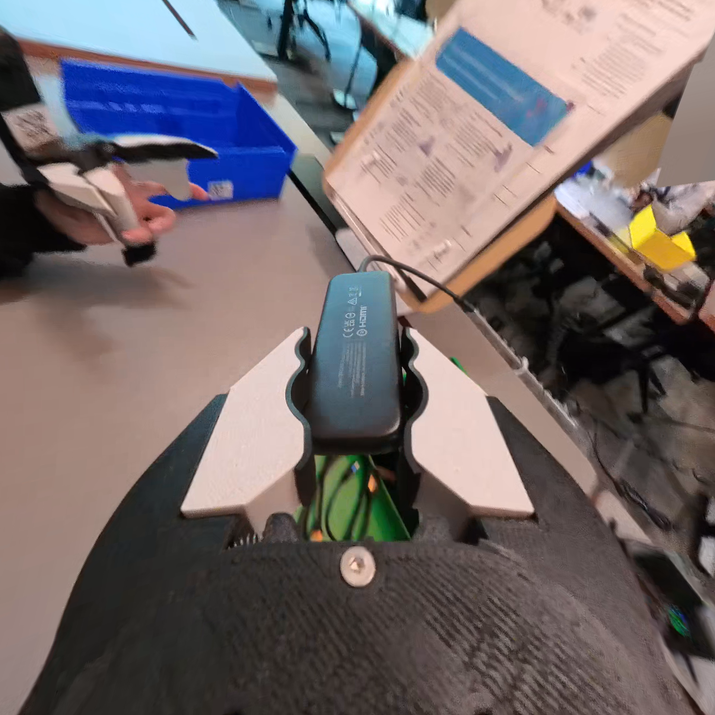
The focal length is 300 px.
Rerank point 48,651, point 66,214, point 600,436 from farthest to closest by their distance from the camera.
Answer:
point 600,436
point 66,214
point 48,651

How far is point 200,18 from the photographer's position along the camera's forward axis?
2.794 ft

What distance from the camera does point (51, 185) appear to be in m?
0.251

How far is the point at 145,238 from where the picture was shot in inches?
12.97

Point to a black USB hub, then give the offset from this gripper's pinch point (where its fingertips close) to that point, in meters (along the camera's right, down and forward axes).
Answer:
(356,371), offset (-0.001, 0.020, -0.031)

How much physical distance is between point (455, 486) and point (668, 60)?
20.89 inches

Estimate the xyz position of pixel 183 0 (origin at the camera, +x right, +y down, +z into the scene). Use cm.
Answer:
(-50.3, -103.4, 86.9)

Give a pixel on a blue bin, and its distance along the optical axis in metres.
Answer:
(174,116), 0.562 metres

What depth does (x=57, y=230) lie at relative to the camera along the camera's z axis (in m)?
0.329

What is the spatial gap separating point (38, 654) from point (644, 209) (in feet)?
7.825

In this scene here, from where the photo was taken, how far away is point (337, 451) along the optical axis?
0.343 ft

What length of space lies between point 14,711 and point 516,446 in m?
0.408

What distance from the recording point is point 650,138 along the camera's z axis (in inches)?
43.45

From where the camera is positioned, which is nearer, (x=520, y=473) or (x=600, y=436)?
(x=520, y=473)

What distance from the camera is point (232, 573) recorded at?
49 millimetres

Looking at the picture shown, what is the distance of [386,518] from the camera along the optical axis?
0.384 metres

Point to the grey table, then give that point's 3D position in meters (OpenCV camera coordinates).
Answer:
(116, 387), at (-0.281, 0.035, 0.349)

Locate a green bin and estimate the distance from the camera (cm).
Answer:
(348, 503), 37.7 cm

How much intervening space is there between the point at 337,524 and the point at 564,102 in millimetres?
574

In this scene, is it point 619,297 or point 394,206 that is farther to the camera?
point 619,297

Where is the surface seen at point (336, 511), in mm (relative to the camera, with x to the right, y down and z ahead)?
(-26, 188, 367)
